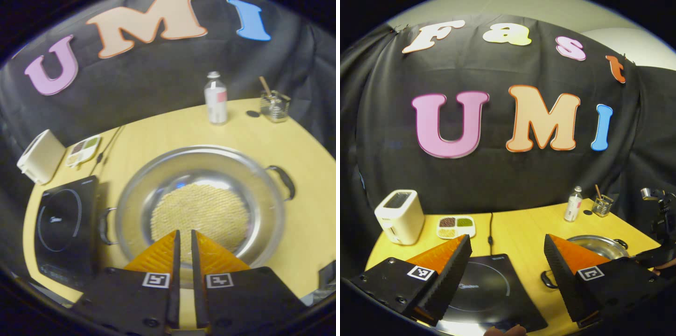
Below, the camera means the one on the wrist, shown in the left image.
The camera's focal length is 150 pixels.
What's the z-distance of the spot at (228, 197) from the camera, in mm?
Roughly 271 mm from the viewpoint.
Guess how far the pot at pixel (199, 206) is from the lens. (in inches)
11.1 in.
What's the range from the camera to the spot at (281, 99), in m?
Somewhere near 0.335 m.
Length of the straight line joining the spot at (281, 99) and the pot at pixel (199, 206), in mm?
Somewhere around 456 mm.
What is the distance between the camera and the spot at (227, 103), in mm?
The camera is 539 mm from the spot at (227, 103).
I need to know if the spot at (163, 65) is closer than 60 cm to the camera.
Yes
